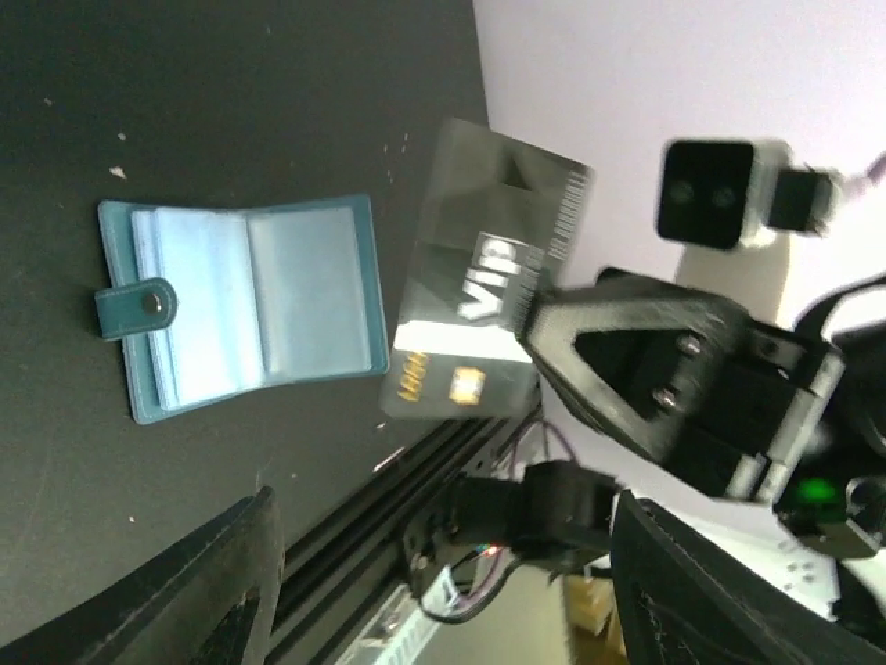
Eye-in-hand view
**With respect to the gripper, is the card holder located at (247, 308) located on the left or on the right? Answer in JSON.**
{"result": "left"}

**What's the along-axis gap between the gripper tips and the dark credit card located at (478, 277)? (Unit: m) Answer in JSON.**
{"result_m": 0.082}

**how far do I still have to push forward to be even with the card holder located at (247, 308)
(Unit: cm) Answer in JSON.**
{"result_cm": 20.5}

